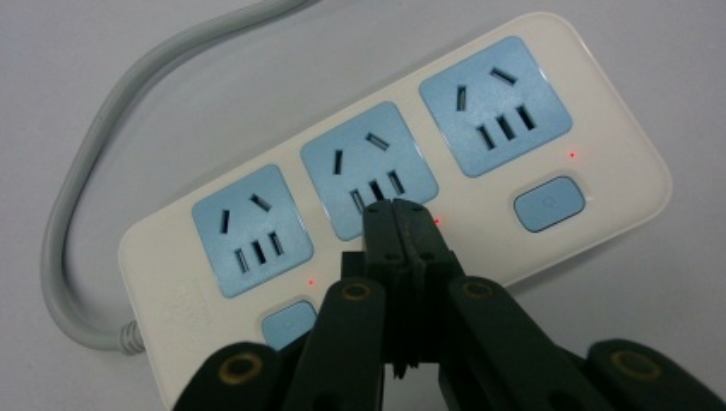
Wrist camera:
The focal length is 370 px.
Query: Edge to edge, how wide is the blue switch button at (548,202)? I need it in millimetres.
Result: 11 millimetres
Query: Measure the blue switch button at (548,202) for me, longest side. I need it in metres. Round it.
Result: 0.02 metres
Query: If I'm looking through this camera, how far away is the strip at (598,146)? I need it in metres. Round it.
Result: 0.10 metres
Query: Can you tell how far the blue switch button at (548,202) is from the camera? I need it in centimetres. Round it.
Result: 10 centimetres
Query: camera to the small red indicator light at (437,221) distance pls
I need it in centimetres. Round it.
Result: 11 centimetres
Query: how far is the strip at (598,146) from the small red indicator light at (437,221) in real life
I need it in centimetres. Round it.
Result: 5 centimetres
